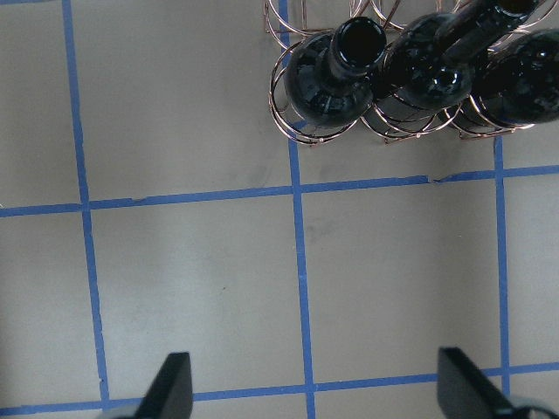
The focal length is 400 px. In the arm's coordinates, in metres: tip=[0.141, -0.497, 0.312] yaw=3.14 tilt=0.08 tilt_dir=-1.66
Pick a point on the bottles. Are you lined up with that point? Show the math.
Bottles: pixel (332, 87)
Where the gripper would land: (291, 256)
Error right in the image ≈ 0.026 m
Error up in the image ≈ 0.140 m
Image right, in the arm's axes = (cos(yaw), sin(yaw)) = (cos(3.14), sin(3.14)) = (-1.000, 0.002)
Image up, in the arm's axes = (-sin(yaw), cos(yaw)) = (-0.002, -1.000)
Move = error right × image right + error up × image up = 0.026 × (-1.000, 0.002) + 0.140 × (-0.002, -1.000) = (-0.026, -0.140) m
Goal = tip + move = (0.141, -0.497) + (-0.026, -0.140) = (0.115, -0.637) m
Length of the move = √((-0.026)² + (-0.140)²) = 0.142 m
Lined up (within 0.02 m)? 0.142 ≥ 0.02, so no
